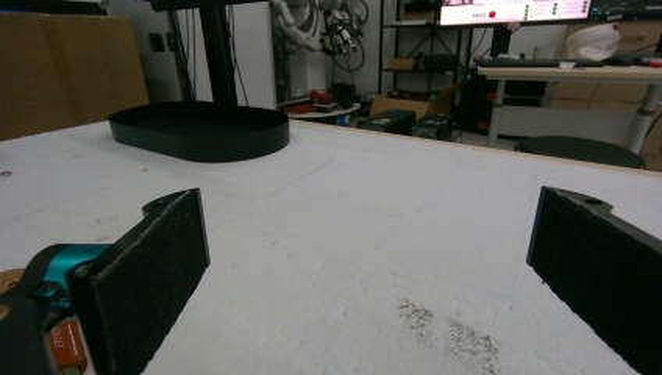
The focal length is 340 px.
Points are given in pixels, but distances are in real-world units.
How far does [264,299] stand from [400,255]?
8.9 centimetres

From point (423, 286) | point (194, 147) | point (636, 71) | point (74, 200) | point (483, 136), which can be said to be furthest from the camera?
point (483, 136)

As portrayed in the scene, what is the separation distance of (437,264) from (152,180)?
0.948 ft

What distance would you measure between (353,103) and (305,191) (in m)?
3.281

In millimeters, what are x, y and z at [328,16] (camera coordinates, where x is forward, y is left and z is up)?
(3188, 18, 1608)

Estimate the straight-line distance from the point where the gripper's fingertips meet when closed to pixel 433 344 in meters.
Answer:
0.087

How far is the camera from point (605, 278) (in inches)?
2.74

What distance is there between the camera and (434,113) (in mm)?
2666

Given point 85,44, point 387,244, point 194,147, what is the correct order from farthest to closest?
point 85,44, point 194,147, point 387,244

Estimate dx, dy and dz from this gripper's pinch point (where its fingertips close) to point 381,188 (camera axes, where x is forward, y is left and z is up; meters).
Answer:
(0.200, -0.038, 0.005)

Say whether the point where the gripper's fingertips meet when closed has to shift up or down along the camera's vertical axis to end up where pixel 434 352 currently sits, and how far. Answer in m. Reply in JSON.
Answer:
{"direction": "down", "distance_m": 0.068}

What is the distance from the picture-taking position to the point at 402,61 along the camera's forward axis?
10.333 feet

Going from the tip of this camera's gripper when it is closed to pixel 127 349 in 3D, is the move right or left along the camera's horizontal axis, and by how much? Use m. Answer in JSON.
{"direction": "left", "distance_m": 0.044}

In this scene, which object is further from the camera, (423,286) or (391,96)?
(391,96)

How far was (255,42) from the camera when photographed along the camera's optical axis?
8.137ft

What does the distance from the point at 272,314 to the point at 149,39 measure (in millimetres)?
2723

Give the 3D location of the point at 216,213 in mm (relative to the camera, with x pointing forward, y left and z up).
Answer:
(277, 93, -21)

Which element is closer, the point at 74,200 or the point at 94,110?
the point at 74,200

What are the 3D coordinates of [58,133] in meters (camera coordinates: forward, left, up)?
(0.538, 0.435, 0.085)

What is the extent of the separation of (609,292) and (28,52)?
2.129m

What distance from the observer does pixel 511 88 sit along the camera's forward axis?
2407 millimetres

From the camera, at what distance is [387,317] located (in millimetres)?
171

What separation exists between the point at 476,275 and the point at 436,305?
1.49 inches

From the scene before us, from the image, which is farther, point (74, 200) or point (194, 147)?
point (194, 147)

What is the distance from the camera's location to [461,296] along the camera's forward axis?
183mm

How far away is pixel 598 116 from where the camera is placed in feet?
5.258

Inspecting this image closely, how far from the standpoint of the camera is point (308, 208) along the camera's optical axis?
11.02 inches
